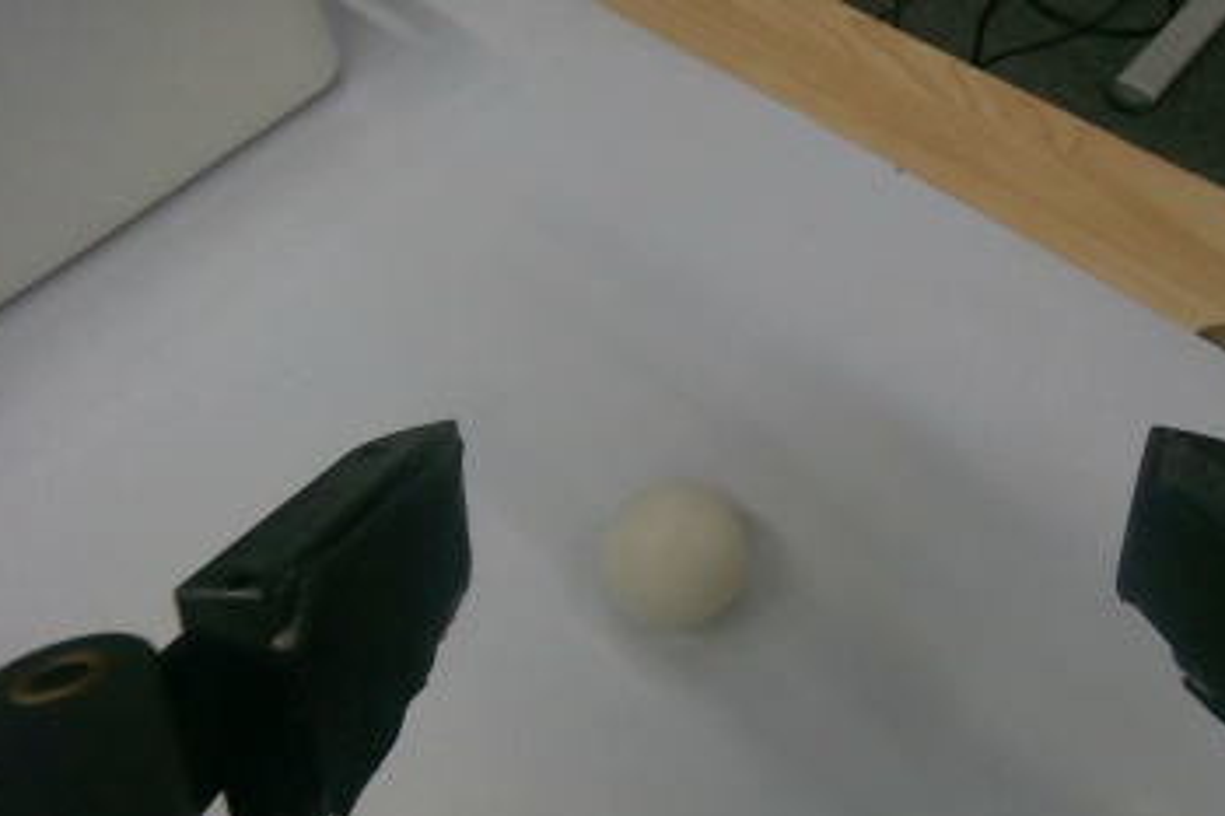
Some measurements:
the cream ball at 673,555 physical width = 4.1 cm
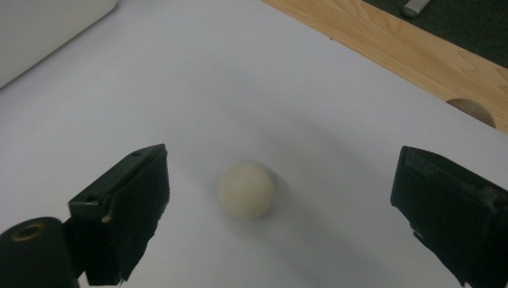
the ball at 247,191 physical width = 4.0 cm
